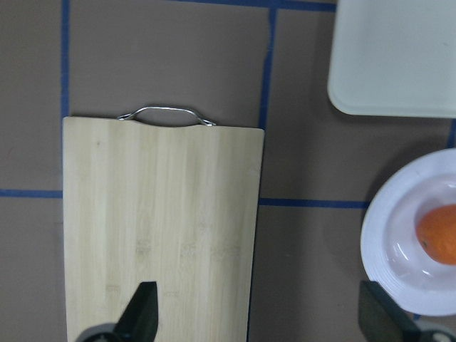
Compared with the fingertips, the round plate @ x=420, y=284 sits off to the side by 248 mm right.
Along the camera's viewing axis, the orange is 402 mm out.
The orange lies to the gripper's right.
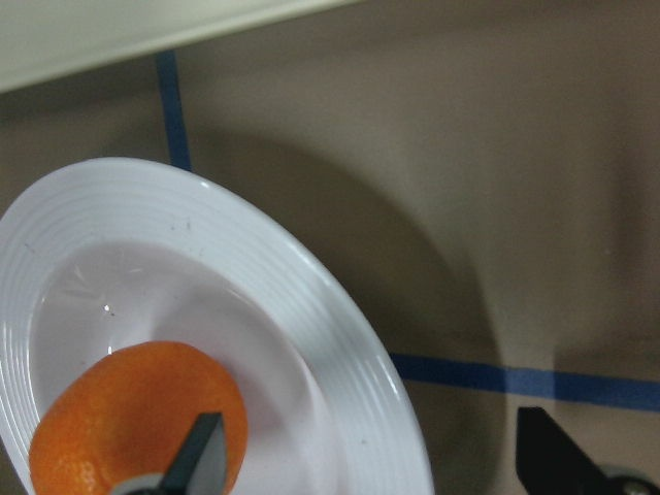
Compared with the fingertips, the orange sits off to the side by 79 mm left.
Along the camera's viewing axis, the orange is 149 mm out.
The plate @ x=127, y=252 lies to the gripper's left.
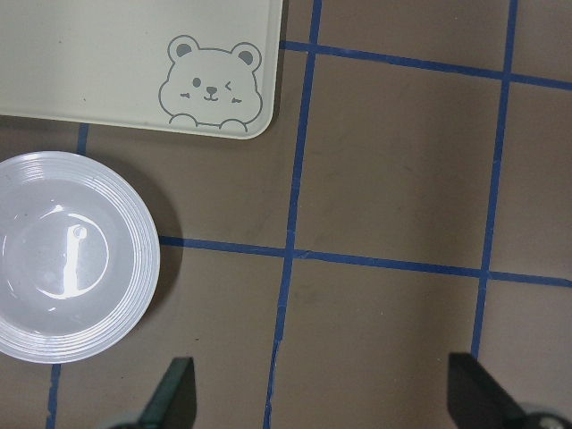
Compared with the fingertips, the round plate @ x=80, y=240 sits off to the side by 245 mm left.
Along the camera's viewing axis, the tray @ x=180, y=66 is 470 mm out.
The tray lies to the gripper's left.
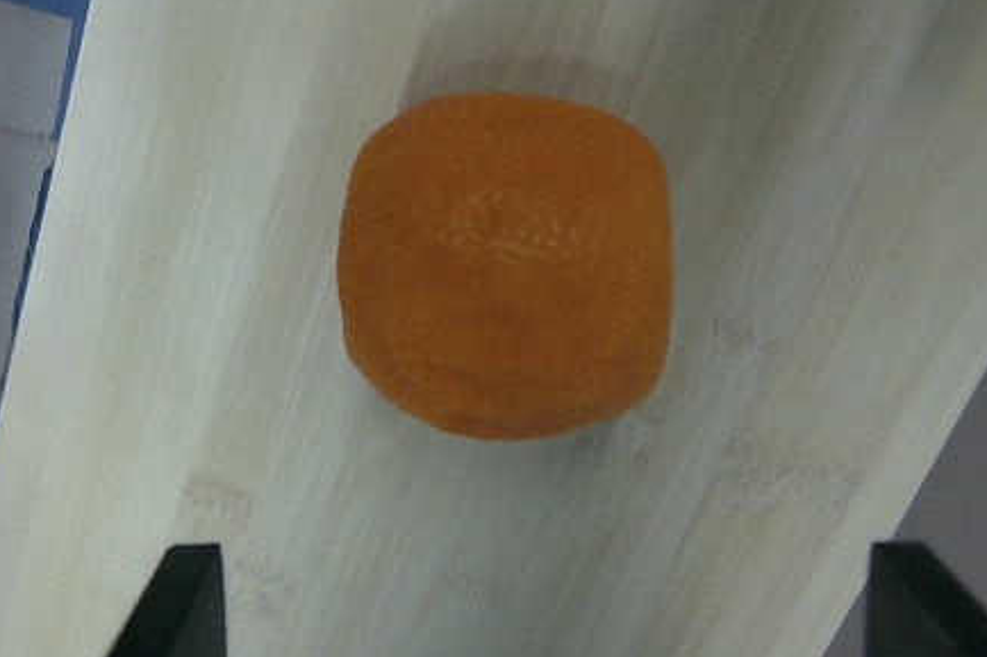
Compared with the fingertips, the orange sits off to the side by 3 mm left.
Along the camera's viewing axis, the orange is 188 mm out.
